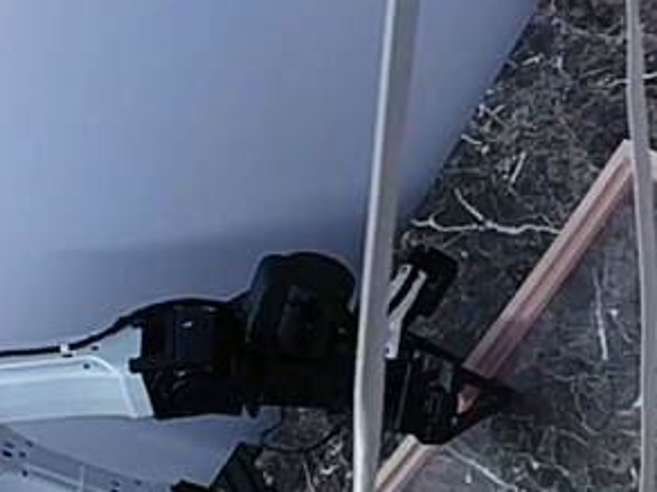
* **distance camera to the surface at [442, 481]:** 663 millimetres
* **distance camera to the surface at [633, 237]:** 620 millimetres
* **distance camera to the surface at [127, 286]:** 850 millimetres
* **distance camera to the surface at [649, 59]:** 699 millimetres
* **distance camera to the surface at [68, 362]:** 559 millimetres
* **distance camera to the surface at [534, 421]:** 615 millimetres
